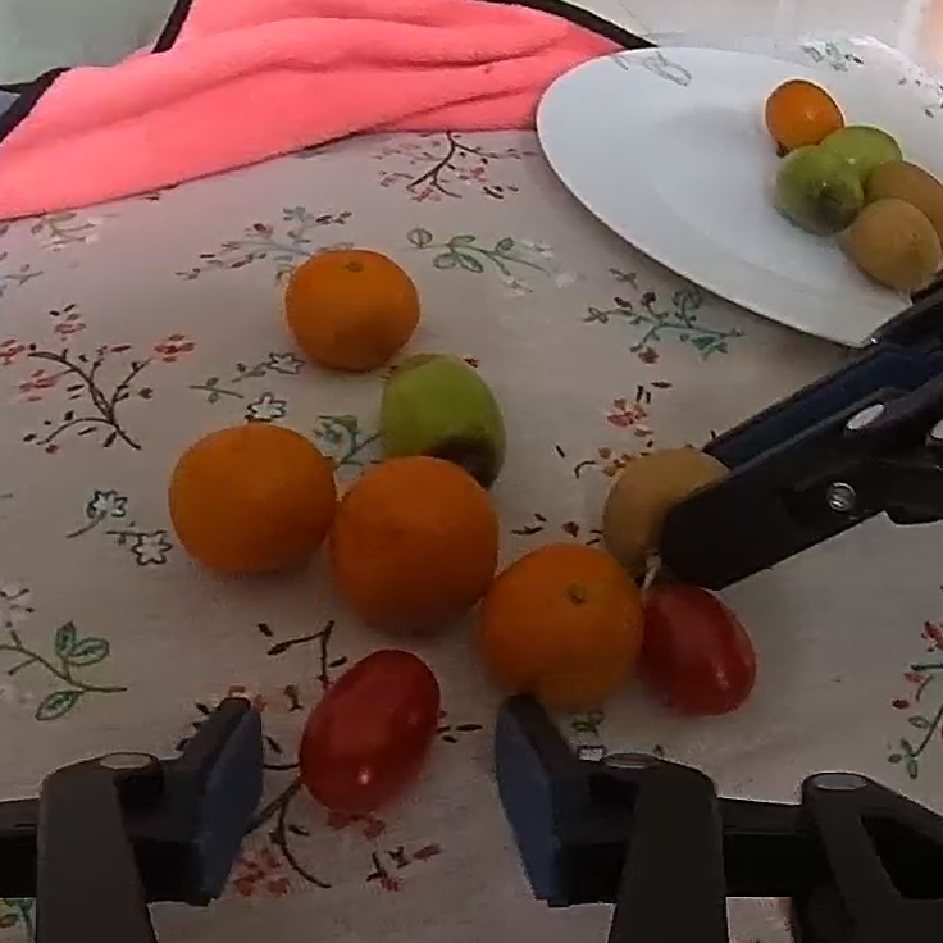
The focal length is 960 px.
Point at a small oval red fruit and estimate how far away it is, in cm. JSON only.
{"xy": [367, 741], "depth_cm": 15.5}
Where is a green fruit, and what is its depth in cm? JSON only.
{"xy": [437, 400], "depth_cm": 19.8}
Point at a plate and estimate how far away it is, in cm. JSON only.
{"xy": [657, 140], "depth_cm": 31.9}
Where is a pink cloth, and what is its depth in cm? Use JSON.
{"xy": [281, 59], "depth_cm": 31.2}
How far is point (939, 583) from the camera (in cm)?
19.5
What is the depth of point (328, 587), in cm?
19.3
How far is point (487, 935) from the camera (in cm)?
14.8
